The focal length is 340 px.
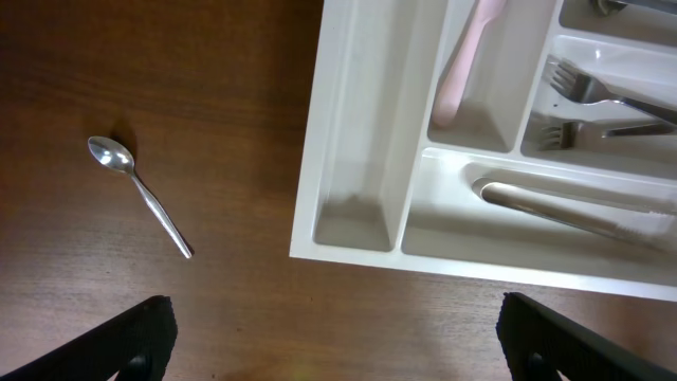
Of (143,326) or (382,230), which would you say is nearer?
(143,326)

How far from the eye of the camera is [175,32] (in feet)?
0.960

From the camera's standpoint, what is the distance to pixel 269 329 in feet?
1.227

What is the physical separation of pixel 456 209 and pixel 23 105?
411 mm

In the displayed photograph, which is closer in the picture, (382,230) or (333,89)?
(333,89)

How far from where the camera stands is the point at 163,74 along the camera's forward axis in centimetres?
30.0

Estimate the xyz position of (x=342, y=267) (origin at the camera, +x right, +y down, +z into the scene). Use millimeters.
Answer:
(3, 79, 359)

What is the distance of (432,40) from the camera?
27.6 cm

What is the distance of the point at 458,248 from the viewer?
1.079ft

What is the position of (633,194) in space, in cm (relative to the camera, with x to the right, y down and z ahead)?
(29.9, 0.3, 34.6)

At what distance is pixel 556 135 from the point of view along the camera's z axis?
1.072 feet

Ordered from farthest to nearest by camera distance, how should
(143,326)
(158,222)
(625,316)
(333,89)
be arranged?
(625,316), (158,222), (333,89), (143,326)

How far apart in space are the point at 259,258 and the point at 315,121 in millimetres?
161

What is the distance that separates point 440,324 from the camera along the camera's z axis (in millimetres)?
384

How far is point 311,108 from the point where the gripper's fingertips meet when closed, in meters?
0.200

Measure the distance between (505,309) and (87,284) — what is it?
401mm

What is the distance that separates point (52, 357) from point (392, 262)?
10.42 inches

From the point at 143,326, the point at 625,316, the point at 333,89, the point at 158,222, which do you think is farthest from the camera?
the point at 625,316

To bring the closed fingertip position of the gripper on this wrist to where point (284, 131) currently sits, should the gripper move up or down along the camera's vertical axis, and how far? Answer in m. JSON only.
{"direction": "up", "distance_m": 0.089}

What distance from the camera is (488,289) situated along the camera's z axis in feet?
1.234

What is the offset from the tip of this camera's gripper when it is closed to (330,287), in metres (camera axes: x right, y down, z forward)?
(-0.008, 0.068, 0.269)

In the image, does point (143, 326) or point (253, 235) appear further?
point (253, 235)

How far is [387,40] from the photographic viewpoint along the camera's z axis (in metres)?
0.301

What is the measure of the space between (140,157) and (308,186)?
16.6cm

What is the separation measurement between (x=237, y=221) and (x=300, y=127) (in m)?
0.112

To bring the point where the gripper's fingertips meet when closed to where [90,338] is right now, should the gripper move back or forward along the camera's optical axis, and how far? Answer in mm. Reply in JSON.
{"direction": "back", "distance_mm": 27}

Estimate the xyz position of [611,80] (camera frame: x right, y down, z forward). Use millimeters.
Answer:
(255, -103, 317)
